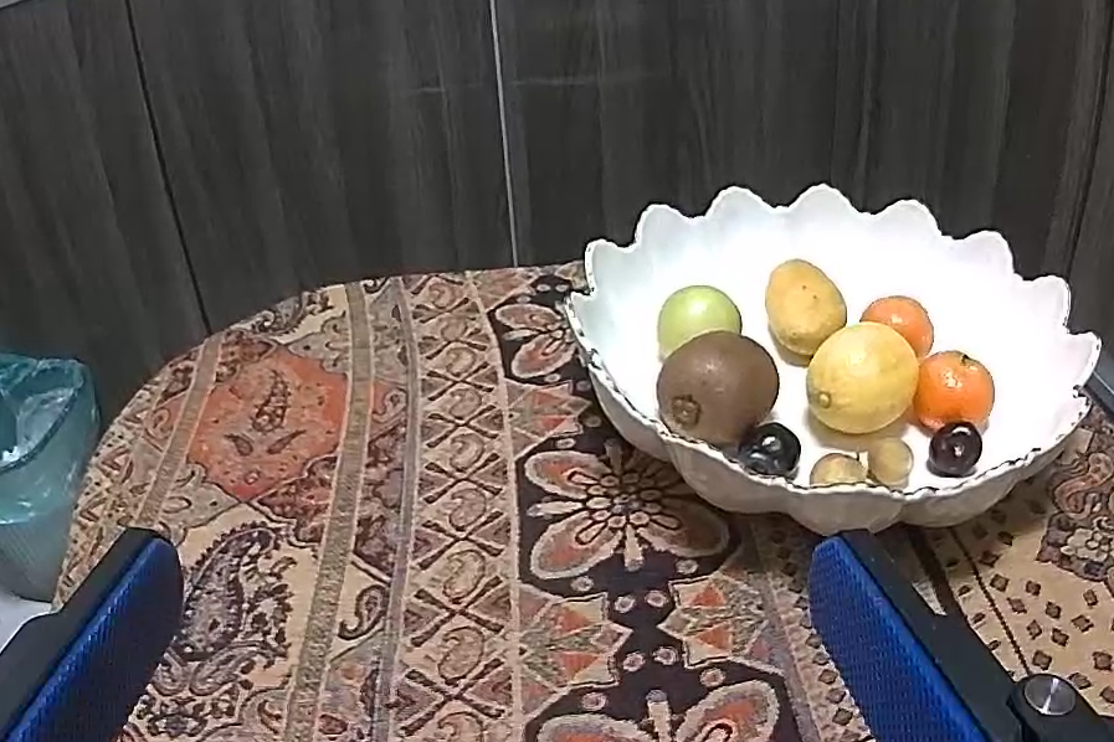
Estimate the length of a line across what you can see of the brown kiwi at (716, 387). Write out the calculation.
True size ≈ 5.0 cm
Endpoints: (680, 347), (751, 426)
Apparent size = √((751 - 680)² + (426 - 347)²) = 106 px
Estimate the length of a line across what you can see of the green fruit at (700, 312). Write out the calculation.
True size ≈ 4.4 cm
Endpoints: (657, 329), (732, 301)
Apparent size = √((732 - 657)² + (329 - 301)²) = 80 px
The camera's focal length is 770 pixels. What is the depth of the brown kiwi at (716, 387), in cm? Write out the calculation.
Distance from the camera = focal length · true size / apparent size = 770 · 5.0 / 106 = 36.3 cm
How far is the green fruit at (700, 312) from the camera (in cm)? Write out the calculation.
Distance from the camera = focal length · true size / apparent size = 770 · 4.4 / 80 = 42.4 cm
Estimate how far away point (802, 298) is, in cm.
41.1
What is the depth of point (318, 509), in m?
0.356
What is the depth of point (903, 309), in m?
0.388
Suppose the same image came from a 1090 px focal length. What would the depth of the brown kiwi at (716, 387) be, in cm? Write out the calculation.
Distance from the camera = focal length · true size / apparent size = 1090 · 5.0 / 106 = 51.4 cm
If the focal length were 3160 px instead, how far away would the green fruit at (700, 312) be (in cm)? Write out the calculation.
Distance from the camera = focal length · true size / apparent size = 3160 · 4.4 / 80 = 173.8 cm
